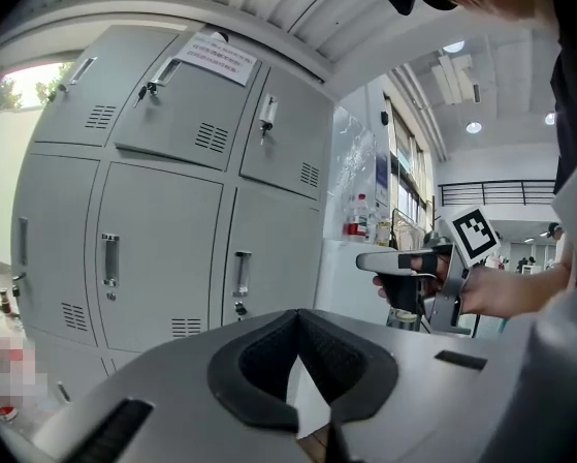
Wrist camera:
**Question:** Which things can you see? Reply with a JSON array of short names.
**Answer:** ["grey lockers", "locker handles", "paper notice", "bottles", "hand", "black-and-white square marker", "black gripper fingers", "ceiling lights", "railing"]

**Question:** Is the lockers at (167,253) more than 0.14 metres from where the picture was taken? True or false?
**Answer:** True

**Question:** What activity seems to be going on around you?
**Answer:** Someone seems to be operating a hand-held gripper beside a bank of metal cabinets.

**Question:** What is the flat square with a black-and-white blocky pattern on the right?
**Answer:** It is a printed fiducial marker, attached to the device near the hand.

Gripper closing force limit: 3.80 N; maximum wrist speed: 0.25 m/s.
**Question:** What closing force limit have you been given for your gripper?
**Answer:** 3.80 N

